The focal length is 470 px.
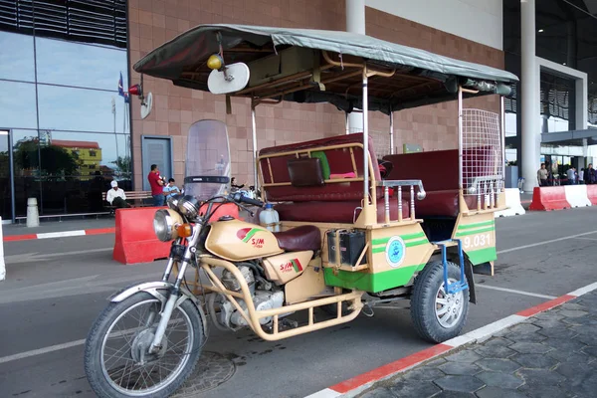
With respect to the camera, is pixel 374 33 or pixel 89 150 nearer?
pixel 89 150

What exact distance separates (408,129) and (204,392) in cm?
2151

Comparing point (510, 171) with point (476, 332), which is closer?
point (476, 332)

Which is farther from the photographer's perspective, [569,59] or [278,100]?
[569,59]

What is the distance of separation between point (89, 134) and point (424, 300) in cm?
1480

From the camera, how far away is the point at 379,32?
21578mm

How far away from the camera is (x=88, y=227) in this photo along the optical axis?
45.3 feet

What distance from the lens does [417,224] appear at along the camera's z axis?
4098 mm

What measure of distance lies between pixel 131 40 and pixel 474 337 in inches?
585

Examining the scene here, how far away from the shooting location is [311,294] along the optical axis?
3.88 meters

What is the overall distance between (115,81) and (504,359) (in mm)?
15585

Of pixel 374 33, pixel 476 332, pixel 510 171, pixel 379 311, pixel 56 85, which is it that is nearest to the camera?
pixel 476 332

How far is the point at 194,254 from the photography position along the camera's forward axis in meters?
3.21

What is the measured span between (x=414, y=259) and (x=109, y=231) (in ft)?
35.2

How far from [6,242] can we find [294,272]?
10.2 metres

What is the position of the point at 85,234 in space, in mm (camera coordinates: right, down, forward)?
(-5630, 932, 12438)

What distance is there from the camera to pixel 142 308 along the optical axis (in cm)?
304

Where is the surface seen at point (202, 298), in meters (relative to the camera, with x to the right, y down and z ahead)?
(-0.73, 0.76, 3.60)

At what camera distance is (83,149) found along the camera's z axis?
51.9ft

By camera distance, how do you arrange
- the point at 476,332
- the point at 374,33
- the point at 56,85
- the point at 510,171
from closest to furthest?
the point at 476,332, the point at 56,85, the point at 374,33, the point at 510,171

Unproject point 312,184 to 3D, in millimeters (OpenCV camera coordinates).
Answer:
(132, -132, 4320)

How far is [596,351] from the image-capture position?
149 inches

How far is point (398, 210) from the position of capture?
3.96 meters
